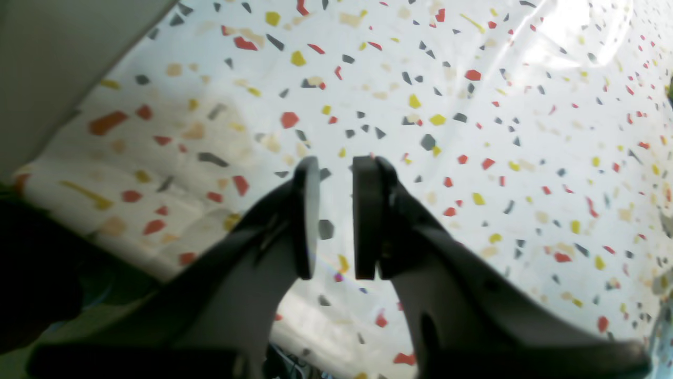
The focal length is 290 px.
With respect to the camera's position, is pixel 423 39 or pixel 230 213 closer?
pixel 230 213

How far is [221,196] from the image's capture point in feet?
0.625

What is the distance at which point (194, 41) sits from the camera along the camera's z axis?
0.199m

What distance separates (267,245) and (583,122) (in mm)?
340

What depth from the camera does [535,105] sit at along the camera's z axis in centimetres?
27.1

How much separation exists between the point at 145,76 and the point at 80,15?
69 mm

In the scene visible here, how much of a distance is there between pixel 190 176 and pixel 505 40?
305 mm

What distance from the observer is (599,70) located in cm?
29.8

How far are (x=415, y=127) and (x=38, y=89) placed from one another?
0.853ft

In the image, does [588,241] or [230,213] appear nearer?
[230,213]

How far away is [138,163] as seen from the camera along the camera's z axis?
0.586 ft

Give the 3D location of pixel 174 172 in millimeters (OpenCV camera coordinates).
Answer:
(-108, -13, 185)

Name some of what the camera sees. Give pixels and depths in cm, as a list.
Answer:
- table (472, 131): 24.9 cm

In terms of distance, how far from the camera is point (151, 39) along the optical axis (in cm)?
18.8

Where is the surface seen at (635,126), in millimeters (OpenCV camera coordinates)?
(308, -69, 294)

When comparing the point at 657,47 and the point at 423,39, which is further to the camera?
the point at 657,47

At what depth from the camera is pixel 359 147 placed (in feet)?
0.728

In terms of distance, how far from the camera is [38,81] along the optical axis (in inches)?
6.99
